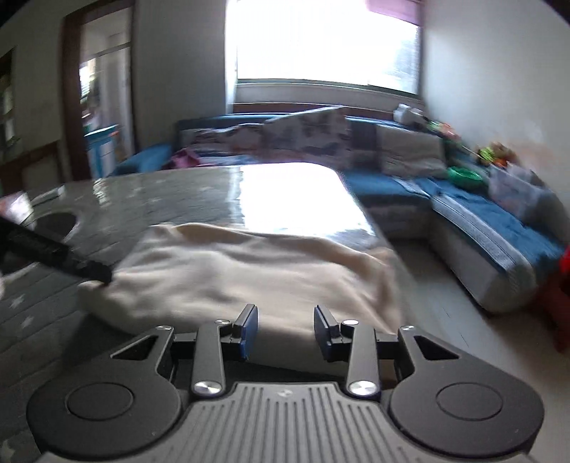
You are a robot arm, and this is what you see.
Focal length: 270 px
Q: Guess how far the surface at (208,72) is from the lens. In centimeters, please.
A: about 168.3 centimeters
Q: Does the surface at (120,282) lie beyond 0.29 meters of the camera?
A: no
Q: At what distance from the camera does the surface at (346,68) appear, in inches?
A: about 91.8 inches
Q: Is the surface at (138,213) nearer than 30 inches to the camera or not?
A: yes
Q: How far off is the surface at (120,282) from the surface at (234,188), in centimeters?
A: about 31.5 centimeters
